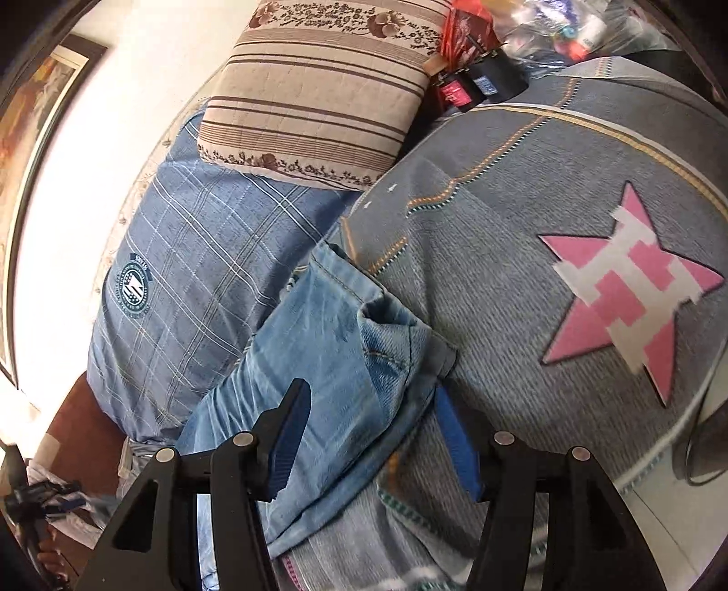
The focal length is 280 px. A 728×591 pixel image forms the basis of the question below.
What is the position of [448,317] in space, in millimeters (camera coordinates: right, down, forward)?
(41, 4, 140)

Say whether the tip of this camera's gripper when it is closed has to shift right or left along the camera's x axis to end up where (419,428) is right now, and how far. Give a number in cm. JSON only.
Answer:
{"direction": "right", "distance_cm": 2.2}

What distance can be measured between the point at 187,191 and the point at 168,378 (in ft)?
1.433

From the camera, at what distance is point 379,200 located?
0.304m

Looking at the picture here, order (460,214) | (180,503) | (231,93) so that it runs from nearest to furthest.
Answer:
1. (180,503)
2. (460,214)
3. (231,93)

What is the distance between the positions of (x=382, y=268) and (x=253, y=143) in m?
0.277

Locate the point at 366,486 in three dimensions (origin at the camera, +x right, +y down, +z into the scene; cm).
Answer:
(-0.1, 8.7, 11.8)

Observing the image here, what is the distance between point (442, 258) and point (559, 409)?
0.351 ft

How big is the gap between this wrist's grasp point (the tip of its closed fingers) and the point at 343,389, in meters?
0.028

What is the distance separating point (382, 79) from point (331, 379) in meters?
0.375

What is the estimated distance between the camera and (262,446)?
74 millimetres

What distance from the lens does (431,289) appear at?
15.6 centimetres

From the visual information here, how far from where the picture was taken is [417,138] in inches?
14.11

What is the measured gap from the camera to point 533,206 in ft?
0.429

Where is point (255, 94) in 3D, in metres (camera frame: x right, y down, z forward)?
(-0.151, -0.289, 0.270)

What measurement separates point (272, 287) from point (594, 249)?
48.9 centimetres

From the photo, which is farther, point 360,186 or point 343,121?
point 360,186

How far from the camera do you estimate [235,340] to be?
531 mm

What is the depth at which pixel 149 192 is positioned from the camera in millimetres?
460

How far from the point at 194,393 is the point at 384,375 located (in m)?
0.621

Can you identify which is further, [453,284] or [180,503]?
[453,284]

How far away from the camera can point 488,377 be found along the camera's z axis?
112 millimetres

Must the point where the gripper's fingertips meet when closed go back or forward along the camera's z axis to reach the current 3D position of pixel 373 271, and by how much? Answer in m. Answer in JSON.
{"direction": "forward", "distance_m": 0.082}

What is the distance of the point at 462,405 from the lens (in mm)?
95

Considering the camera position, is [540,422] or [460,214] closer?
[540,422]

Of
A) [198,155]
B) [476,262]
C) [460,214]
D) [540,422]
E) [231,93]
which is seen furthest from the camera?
[198,155]

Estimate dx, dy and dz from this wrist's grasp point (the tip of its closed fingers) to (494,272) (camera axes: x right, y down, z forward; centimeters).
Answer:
(6.3, -5.5, 0.3)
